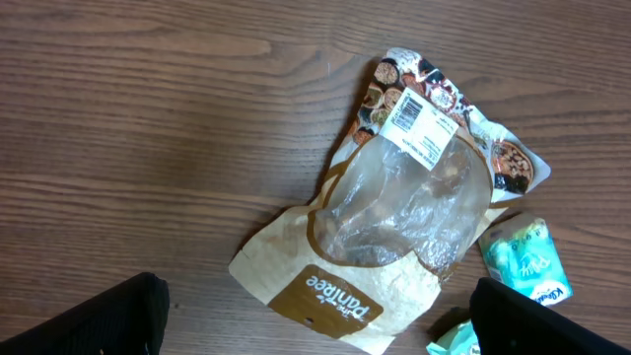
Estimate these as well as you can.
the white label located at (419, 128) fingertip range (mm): 155
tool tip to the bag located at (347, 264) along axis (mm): 102
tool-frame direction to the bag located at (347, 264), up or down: down
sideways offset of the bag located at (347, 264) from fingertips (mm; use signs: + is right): 22
